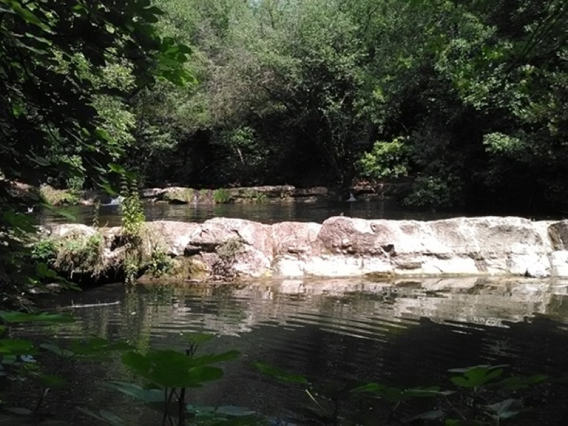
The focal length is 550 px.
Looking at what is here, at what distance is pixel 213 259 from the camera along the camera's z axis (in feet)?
33.4

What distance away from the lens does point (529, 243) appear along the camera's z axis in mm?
10578

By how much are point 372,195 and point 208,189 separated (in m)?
8.71

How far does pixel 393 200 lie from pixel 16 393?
20699mm

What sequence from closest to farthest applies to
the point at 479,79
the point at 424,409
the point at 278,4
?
the point at 424,409
the point at 479,79
the point at 278,4

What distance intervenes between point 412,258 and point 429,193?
906 cm

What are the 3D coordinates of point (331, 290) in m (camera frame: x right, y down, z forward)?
(0.79, 1.30, 9.12)

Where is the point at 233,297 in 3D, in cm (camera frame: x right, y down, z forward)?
(-80, 134, 865)

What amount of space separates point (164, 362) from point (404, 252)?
9912mm

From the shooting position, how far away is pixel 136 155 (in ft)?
94.7

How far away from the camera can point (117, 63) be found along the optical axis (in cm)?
230

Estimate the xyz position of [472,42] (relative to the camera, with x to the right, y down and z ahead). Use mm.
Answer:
(5216, -4698, 15086)

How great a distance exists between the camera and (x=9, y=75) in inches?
71.7

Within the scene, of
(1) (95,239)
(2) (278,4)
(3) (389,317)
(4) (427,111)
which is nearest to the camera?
(3) (389,317)

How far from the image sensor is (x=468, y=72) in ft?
14.7

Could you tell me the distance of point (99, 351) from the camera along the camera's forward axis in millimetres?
1214

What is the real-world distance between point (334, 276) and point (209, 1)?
36.3m

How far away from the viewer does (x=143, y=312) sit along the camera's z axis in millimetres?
7551

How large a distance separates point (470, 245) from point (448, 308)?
3113 millimetres

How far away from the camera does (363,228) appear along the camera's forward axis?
34.9ft

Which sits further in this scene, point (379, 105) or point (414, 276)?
point (379, 105)

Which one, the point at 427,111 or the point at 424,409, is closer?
the point at 424,409

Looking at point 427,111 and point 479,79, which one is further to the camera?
point 427,111
